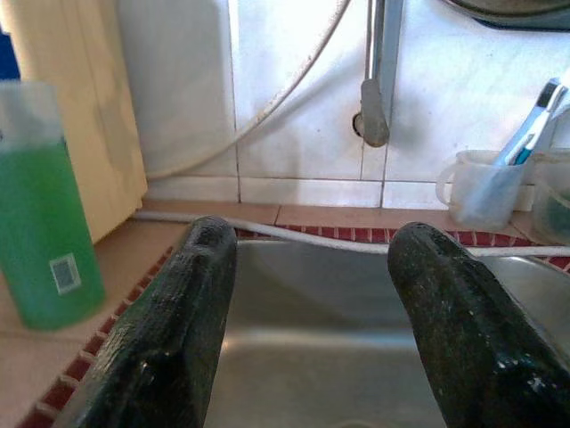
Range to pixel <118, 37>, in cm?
Approximately 39.2 cm.
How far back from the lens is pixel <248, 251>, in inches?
Approximately 16.6 in.
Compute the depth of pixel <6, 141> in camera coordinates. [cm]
Approximately 21.8 cm.
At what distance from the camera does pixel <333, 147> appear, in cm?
Approximately 45.6 cm.
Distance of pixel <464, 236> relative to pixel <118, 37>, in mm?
Approximately 445 mm.
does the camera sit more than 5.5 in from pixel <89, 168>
Yep.
